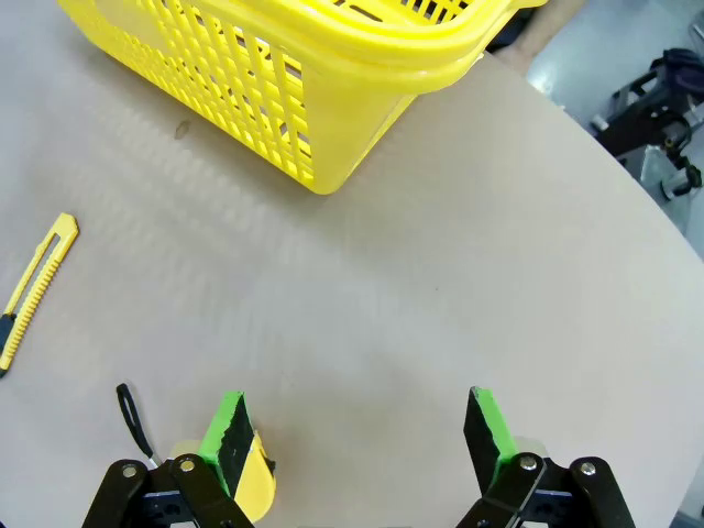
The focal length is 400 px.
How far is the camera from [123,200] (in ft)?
0.819

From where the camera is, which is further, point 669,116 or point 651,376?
point 669,116

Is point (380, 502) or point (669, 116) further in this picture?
point (669, 116)

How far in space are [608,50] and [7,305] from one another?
8.723 feet

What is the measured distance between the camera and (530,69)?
1.546 m

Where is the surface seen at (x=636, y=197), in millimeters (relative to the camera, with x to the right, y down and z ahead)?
(275, -74, 314)

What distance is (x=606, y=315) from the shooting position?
285 mm

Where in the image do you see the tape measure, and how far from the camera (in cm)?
(264, 488), 20.8 cm

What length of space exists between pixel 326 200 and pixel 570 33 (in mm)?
2250

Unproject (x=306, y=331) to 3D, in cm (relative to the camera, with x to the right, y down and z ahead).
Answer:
(-2.9, 3.6, 25.1)

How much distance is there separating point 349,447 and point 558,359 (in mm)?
167

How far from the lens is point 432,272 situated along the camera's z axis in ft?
0.885

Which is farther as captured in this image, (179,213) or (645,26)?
(645,26)

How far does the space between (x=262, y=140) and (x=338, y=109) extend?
0.342ft

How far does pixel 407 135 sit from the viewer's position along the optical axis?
0.287 meters

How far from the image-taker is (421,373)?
0.255 meters

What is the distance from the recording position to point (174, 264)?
0.247 m

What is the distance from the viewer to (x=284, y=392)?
24.2 centimetres
